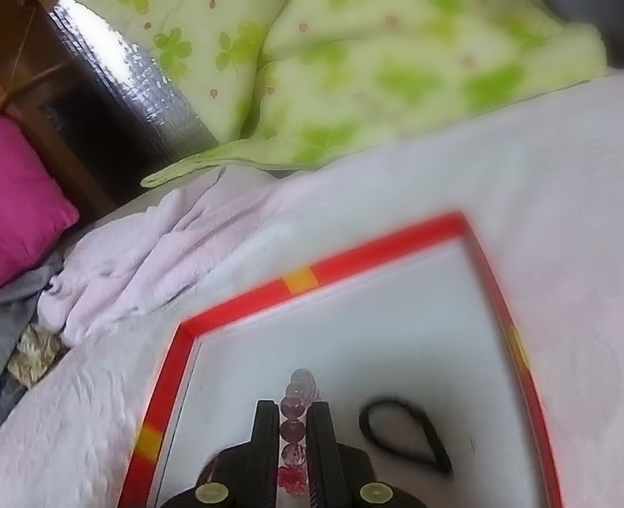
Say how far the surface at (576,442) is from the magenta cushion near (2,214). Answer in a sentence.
They're about 92.6 centimetres apart.
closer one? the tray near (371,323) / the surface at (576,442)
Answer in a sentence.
The surface at (576,442) is closer to the camera.
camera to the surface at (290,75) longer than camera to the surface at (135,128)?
No.
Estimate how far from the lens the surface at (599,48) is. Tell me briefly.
40.7 centimetres from the camera.
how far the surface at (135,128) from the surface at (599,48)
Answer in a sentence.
The distance is about 100.6 centimetres.
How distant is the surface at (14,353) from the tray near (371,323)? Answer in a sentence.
They're about 65.2 centimetres apart.
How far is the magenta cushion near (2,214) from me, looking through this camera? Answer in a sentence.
I'd estimate 66.5 centimetres.
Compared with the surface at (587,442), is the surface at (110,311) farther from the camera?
Yes.
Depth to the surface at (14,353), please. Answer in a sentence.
The surface at (14,353) sits about 58.2 centimetres away.
